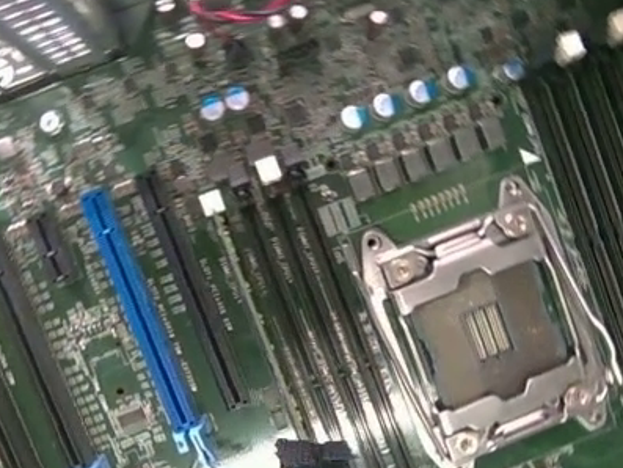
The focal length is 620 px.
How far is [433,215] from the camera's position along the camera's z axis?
0.236 metres

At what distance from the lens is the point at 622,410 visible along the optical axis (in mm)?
243

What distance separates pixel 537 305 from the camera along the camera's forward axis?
0.236 meters

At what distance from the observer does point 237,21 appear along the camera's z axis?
22.7 centimetres

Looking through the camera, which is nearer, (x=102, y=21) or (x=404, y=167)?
(x=102, y=21)

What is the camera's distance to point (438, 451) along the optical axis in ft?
0.758

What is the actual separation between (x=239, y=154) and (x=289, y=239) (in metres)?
0.036

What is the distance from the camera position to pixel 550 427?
0.240 metres

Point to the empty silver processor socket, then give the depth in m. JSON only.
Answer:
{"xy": [487, 333], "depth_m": 0.236}

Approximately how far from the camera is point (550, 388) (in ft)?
0.767

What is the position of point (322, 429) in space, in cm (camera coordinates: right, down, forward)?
(0.4, 7.4, 22.9)

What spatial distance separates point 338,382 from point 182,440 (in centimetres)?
6.0

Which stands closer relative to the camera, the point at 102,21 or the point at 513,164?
the point at 102,21

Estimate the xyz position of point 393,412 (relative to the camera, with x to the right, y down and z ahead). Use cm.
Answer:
(3.1, 6.8, 23.2)

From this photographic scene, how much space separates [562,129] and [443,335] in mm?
90

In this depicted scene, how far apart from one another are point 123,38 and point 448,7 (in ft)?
0.395

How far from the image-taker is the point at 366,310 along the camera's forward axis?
232 millimetres
